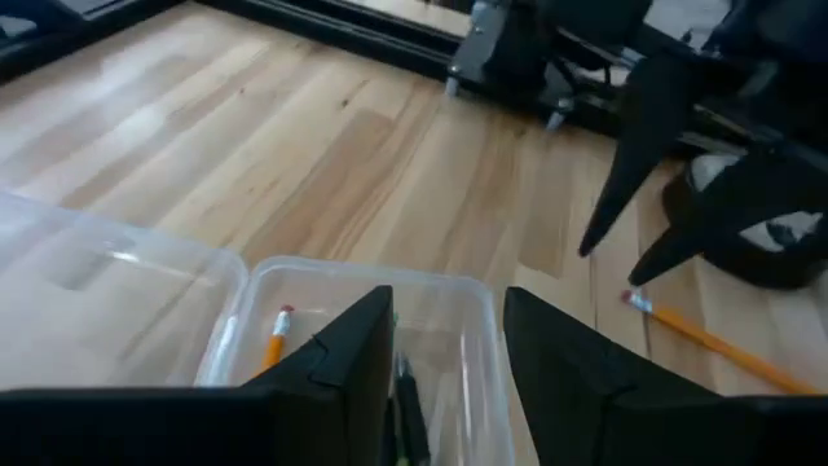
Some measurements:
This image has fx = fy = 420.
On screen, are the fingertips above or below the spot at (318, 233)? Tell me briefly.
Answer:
The fingertips appear below the spot at (318, 233) in the picture.
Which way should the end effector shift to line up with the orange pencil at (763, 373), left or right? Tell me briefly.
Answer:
Right, judging by the image.
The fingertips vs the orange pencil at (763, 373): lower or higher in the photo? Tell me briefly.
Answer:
In the photo, the fingertips appear higher than the orange pencil at (763, 373).
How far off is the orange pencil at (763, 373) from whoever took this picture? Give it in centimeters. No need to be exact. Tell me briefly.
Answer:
Looks like 26cm.
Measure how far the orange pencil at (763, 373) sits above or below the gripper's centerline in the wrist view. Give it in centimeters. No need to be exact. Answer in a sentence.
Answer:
Nudge it 11cm down.
